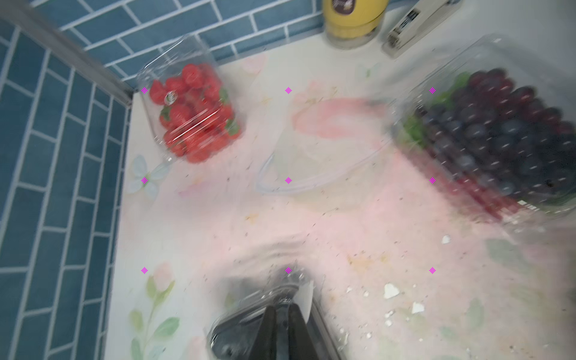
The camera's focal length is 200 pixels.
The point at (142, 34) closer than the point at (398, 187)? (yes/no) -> No.
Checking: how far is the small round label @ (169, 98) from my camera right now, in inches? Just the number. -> 14.3
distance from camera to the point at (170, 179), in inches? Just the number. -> 15.8
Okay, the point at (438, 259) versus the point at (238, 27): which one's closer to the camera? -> point at (438, 259)
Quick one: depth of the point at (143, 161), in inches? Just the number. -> 17.0
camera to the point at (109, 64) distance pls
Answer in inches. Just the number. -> 17.0
